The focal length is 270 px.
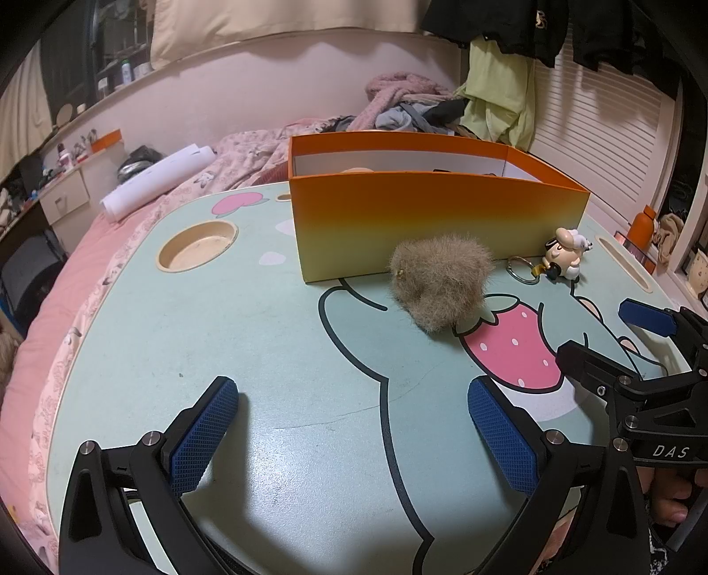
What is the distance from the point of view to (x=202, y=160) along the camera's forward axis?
0.895m

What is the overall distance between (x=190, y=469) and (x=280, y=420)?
0.055m

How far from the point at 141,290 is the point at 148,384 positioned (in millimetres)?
95

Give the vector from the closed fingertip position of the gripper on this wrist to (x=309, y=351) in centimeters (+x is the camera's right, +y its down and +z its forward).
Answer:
(-2.3, -0.4, 1.4)

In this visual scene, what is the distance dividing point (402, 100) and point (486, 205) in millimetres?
1032

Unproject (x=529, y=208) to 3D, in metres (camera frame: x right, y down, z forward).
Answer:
(0.136, -0.067, 0.169)

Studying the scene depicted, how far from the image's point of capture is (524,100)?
0.638 metres

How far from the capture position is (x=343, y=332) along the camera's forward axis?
154mm

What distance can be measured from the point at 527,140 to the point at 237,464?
118.0cm

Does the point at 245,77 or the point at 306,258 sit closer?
the point at 306,258

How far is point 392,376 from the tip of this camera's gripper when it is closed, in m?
0.023

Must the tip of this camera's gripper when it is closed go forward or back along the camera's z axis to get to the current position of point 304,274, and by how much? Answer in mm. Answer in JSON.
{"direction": "forward", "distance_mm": 48}

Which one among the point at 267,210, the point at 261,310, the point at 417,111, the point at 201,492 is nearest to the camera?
the point at 201,492

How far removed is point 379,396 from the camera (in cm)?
12.7

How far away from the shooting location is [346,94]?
1.058m

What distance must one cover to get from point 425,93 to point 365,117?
378 mm

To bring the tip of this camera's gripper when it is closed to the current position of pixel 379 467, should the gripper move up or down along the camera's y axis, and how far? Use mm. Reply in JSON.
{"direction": "down", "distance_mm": 41}

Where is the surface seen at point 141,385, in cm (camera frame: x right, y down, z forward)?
(-12.4, 5.3, 11.8)

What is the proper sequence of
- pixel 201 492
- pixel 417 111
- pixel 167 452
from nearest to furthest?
pixel 167 452 < pixel 201 492 < pixel 417 111

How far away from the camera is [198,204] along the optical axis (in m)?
0.274

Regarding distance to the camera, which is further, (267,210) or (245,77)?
(245,77)

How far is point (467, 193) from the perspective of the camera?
0.152 meters

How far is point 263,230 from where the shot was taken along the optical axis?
0.225 m

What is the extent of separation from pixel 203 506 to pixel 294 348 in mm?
99

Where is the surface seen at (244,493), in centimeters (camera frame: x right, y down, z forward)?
(-4.8, 8.8, 9.0)

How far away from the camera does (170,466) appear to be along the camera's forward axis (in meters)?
0.057

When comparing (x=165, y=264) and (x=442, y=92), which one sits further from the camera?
(x=442, y=92)
